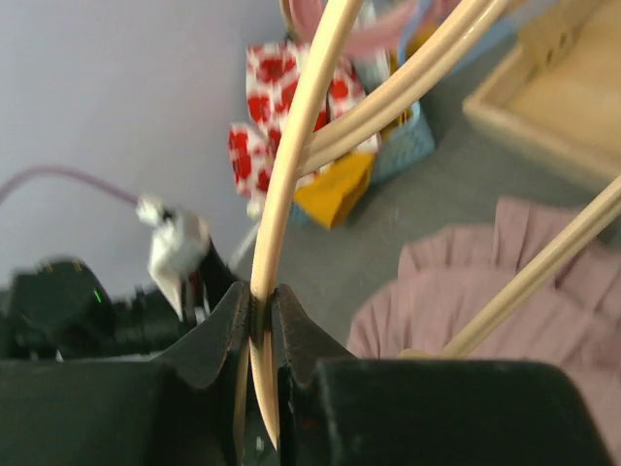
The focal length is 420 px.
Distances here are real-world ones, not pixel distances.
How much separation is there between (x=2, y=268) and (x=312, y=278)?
1.757 ft

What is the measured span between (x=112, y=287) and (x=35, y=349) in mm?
544

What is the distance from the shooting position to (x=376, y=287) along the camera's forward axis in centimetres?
61.6

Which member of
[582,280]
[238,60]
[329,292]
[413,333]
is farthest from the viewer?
[238,60]

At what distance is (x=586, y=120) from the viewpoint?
1.699 feet

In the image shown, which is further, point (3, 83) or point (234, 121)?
point (234, 121)

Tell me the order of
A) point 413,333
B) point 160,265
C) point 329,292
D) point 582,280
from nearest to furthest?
point 160,265
point 582,280
point 413,333
point 329,292

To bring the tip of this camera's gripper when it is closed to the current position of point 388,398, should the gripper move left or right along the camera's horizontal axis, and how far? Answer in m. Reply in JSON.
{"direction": "right", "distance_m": 0.024}

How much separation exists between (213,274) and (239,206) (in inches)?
21.19

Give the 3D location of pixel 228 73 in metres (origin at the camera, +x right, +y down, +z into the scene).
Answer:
(-0.148, -0.287, 0.745)

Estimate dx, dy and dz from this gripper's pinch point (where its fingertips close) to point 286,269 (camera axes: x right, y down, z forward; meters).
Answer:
(-0.025, 0.045, 0.596)

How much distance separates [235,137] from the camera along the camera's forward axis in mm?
755

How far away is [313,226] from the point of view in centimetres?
74.1

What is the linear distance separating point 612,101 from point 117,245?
77.7 centimetres

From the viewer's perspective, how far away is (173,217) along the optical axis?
32.9cm

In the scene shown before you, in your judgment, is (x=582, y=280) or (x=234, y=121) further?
(x=234, y=121)

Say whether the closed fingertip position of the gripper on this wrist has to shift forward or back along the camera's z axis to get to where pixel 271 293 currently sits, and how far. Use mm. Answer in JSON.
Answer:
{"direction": "back", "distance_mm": 21}

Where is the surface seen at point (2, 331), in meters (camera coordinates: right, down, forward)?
(-0.235, 0.075, 0.295)

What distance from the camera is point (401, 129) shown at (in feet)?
1.951

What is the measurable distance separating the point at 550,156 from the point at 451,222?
136 millimetres

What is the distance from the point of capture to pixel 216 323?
9.9 cm

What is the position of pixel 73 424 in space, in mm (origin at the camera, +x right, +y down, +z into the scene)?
(-18, 14, 29)

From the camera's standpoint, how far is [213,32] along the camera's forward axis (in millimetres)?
700

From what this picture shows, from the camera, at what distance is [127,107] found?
0.672m

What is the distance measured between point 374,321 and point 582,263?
0.255m

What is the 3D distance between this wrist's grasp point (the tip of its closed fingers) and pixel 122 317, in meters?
0.245
